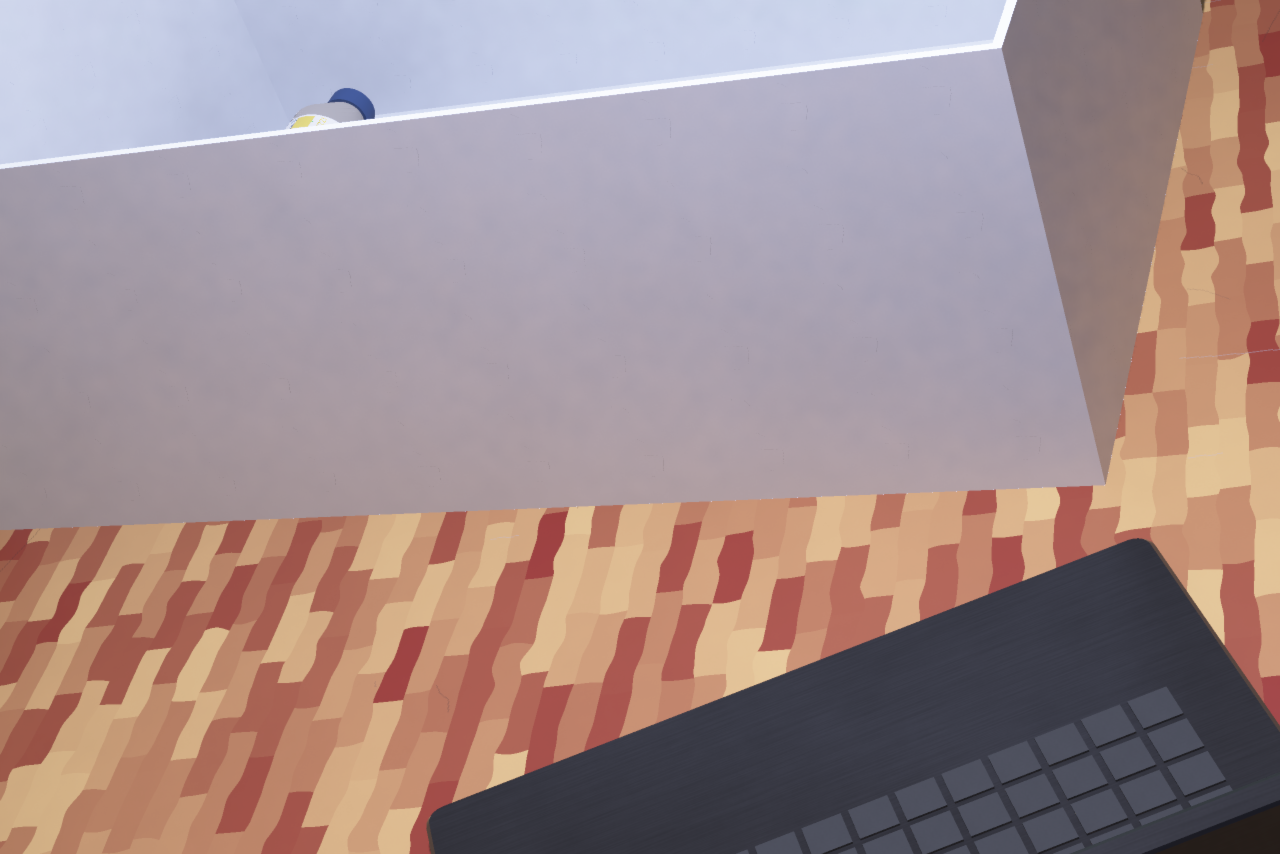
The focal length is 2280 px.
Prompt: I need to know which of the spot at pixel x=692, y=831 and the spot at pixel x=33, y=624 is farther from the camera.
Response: The spot at pixel x=33, y=624

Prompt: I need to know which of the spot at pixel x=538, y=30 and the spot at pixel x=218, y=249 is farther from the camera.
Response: The spot at pixel x=538, y=30

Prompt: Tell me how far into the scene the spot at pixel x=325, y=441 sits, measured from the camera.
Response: 111.4 cm

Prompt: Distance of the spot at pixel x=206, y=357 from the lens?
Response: 109.9 cm

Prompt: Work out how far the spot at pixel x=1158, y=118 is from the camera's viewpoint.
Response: 114.2 cm

